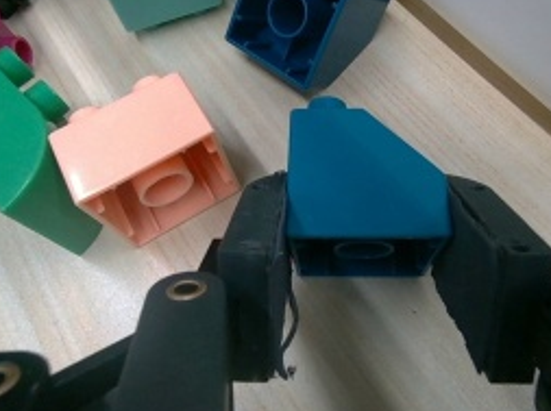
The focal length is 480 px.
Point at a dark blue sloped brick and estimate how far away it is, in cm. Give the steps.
Position in the image: (362, 190)
Opposite edges: (288, 187), (447, 187)
Size in the image = 447 - 288 = 159 px
Real size ≈ 2.9 cm
Distance from the camera = focal length · real size / size in the image = 480 · 2.9 / 159 = 8.8 cm
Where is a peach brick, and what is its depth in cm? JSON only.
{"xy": [147, 170], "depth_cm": 10.1}
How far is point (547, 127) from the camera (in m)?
0.133
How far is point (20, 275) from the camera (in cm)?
12.1
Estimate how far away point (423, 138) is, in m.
0.133
